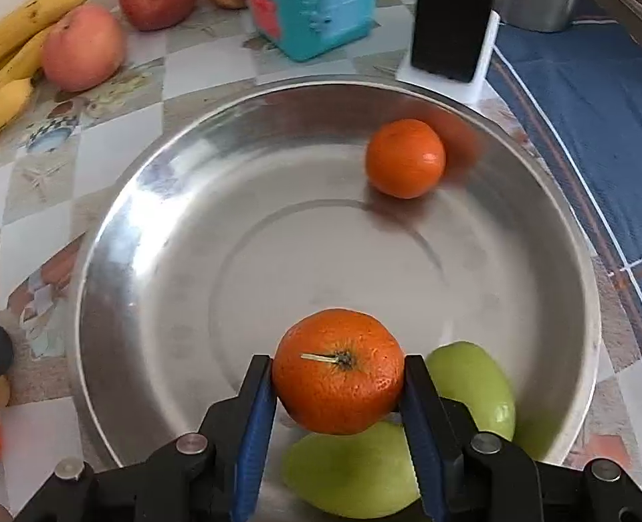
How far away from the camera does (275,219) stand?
0.686 feet

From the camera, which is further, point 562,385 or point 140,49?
point 140,49

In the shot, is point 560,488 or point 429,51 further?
point 429,51

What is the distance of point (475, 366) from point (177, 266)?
0.485 feet

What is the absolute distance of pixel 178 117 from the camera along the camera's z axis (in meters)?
0.25

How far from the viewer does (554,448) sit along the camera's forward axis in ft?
0.40

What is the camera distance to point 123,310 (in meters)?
0.18

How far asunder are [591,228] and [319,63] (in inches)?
8.04

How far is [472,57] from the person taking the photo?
18.5 centimetres

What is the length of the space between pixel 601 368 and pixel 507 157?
115mm

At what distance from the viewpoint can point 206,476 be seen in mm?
70

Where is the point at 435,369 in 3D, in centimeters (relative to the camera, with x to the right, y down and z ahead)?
(4.2, 4.0, 14.4)

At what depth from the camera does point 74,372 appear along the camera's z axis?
0.15 metres

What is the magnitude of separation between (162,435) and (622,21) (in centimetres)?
51.9

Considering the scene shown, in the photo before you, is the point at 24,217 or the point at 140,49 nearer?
the point at 24,217

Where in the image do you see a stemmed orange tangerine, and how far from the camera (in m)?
(339, 371), 0.101 m

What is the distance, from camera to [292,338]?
0.11 m

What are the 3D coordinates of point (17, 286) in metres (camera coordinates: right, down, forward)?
(-0.189, 0.015, 0.205)
